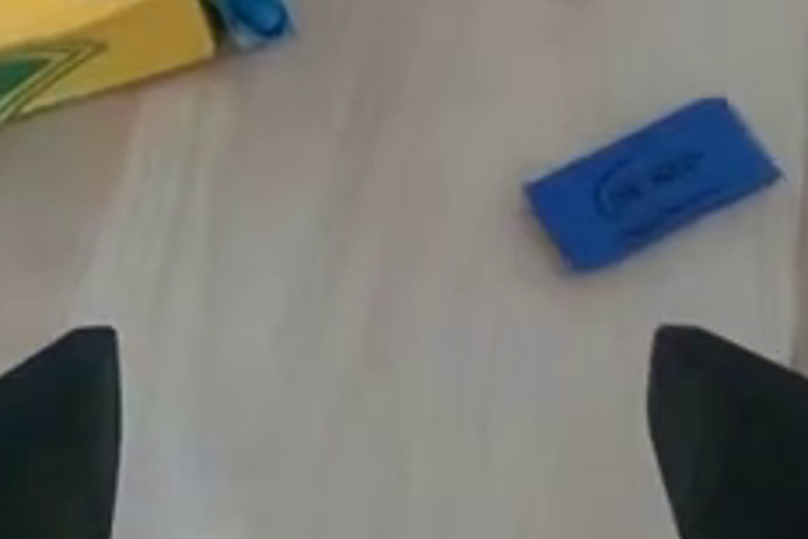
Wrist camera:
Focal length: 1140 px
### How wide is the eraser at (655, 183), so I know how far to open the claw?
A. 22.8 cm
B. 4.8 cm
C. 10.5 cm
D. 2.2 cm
D. 2.2 cm

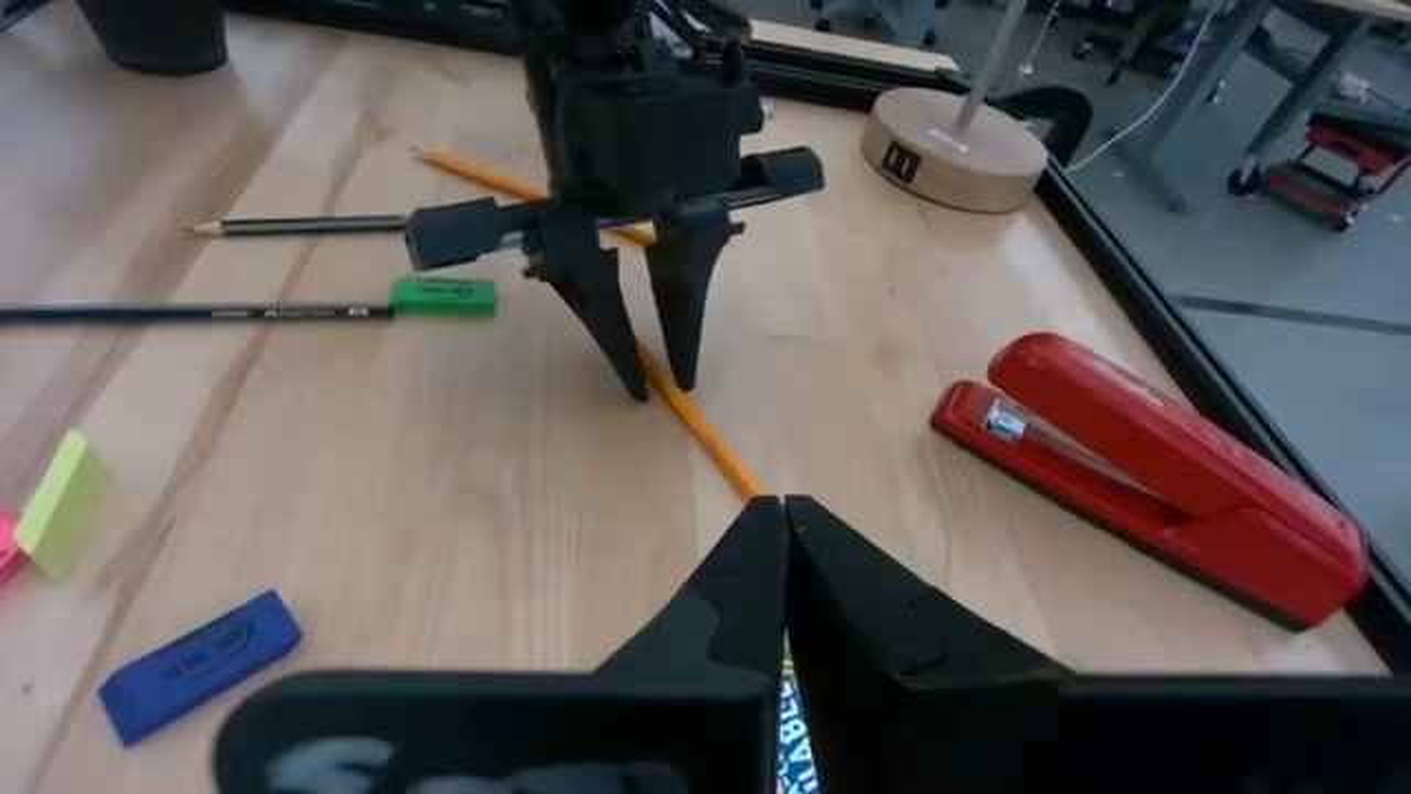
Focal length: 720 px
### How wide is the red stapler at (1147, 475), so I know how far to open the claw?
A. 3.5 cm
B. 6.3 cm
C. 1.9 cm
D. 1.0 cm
B. 6.3 cm

